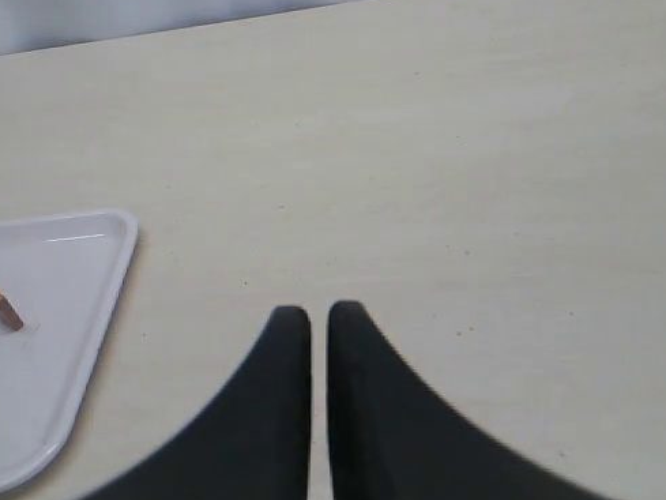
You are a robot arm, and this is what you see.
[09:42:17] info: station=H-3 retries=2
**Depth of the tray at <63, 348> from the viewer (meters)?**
The camera is 0.368m from the tray at <63, 348>.

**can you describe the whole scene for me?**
the camera is looking down at a light beige tabletop that's mostly bare. a pale tray with rounded corners is partly in view on the left, with a small reddish-brown thing in it. two dark gripper fingers poke in from the bottom edge.

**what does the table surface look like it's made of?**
it looks like light wood or a wood-look laminate.

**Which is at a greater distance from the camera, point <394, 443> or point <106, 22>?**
Point <106, 22> is further away.

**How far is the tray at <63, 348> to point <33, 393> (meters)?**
Straight line: 0.029m.

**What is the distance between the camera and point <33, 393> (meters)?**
Maybe 0.348m.

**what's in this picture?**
a mostly empty pale tabletop with part of a light tray on the left holding a small brownish object, and dark gripper fingers at the bottom.

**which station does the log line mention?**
the station is H-3.

